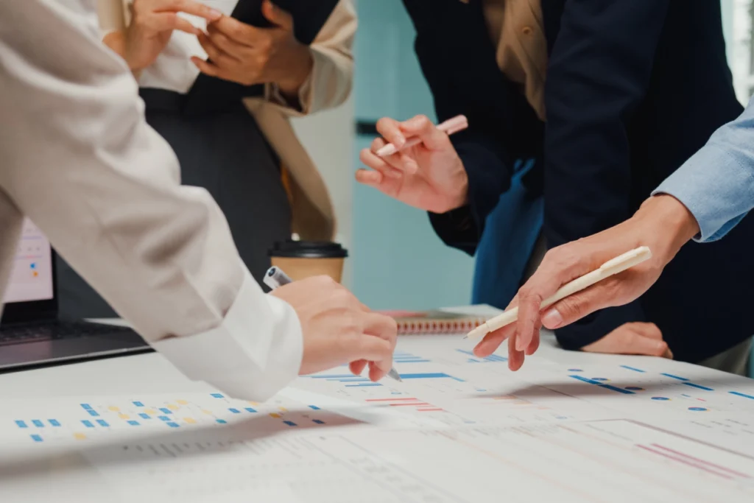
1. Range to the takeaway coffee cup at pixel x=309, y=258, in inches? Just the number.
51.8
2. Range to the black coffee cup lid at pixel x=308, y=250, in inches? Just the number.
52.2
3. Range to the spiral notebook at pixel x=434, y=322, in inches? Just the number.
52.5
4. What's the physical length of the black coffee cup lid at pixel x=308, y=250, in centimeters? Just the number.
8.4
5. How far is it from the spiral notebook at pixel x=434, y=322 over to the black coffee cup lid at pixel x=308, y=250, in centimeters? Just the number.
15.7
